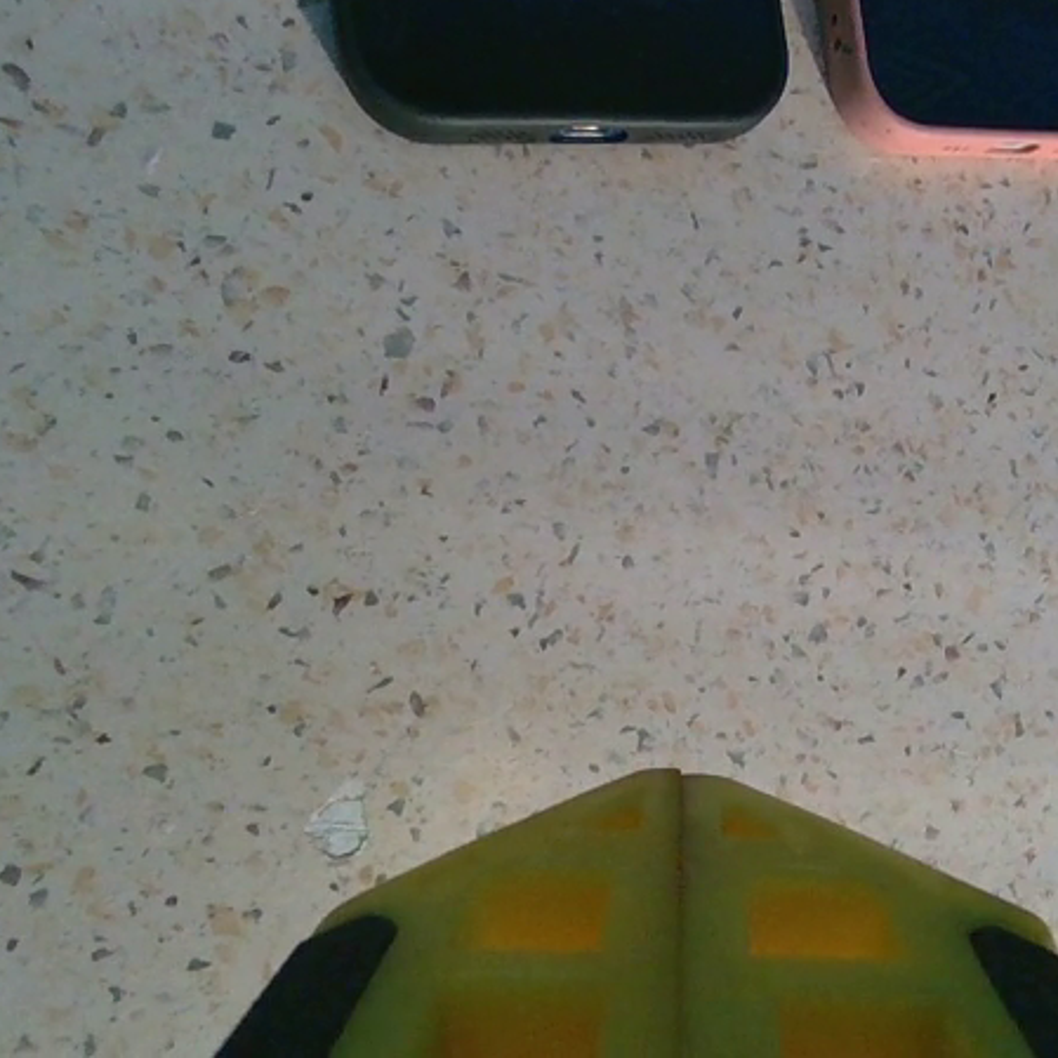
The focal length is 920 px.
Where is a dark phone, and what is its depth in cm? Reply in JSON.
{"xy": [550, 22], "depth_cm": 14.3}
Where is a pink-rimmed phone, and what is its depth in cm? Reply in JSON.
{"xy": [997, 22], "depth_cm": 17.6}
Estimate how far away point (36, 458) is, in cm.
12.1
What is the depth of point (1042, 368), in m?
0.186
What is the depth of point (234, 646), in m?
0.128
